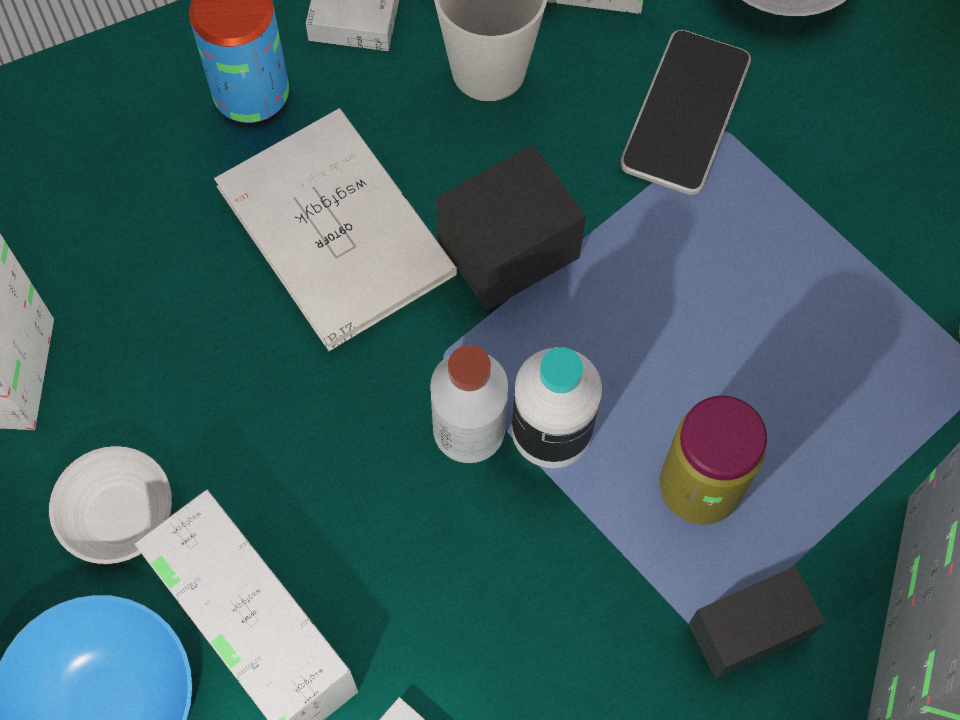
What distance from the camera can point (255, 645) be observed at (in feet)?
3.363

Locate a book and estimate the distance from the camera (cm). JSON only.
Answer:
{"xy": [335, 228], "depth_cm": 122.6}

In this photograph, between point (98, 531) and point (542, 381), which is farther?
point (98, 531)

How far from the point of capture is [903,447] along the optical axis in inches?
46.24

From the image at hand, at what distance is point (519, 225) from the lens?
116.1 centimetres

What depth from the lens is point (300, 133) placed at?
1.260 m

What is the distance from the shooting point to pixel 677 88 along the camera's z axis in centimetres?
128.6

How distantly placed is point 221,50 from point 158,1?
3.560ft

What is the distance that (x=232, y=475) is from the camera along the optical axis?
1162 mm

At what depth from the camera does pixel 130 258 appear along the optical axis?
1231 mm

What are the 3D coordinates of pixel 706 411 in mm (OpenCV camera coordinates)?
(159, 36, 1056)

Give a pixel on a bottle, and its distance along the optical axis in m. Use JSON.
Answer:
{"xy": [555, 407], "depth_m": 1.072}

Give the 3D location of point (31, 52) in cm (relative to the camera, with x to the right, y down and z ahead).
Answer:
(-64.1, -44.0, 215.6)

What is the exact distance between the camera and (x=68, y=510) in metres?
1.134

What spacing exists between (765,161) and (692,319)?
161mm

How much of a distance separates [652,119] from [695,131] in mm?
38

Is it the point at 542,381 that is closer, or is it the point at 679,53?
the point at 542,381

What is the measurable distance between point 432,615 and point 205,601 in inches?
6.98

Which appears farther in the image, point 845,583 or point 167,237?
point 167,237
